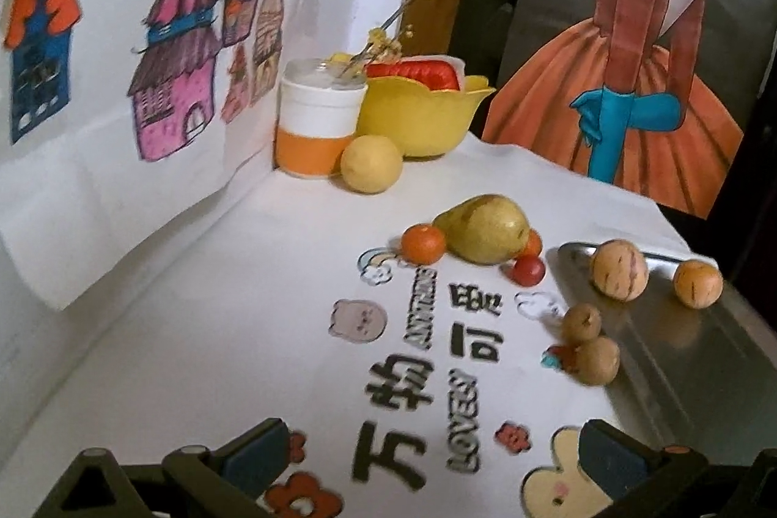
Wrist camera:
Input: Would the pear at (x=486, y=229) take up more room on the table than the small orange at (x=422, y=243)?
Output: yes
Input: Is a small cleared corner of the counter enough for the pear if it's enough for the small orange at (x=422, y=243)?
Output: no
